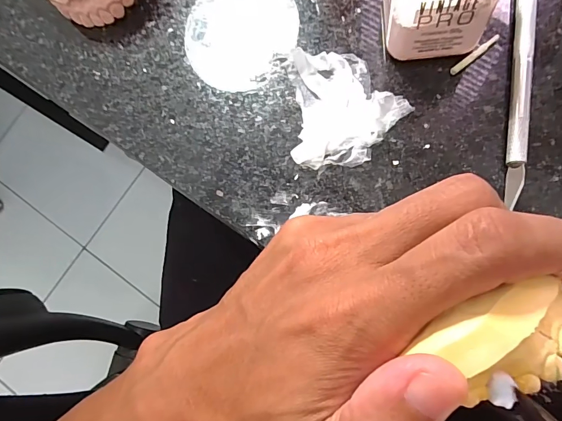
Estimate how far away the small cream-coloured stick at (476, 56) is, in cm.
16.9
